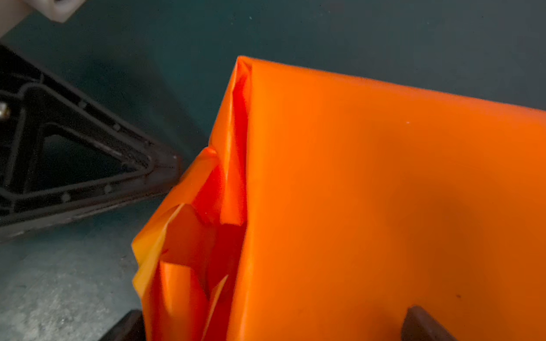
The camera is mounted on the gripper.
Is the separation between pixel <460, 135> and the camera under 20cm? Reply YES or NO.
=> YES
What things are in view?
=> Orange wrapped item, black triangular part, dark surface
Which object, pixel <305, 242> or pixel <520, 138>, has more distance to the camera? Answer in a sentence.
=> Pixel <520, 138> is deeper.
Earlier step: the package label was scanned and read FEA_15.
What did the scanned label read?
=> FEA_15
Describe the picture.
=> A close view shows an object covered in bright orange material with a folded, crumpled end, on a dark greenish surface beside a black triangular part.
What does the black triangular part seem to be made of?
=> It looks like it is made of black plastic.
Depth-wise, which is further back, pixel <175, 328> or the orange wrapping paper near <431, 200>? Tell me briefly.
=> The orange wrapping paper near <431, 200>, I'd say.
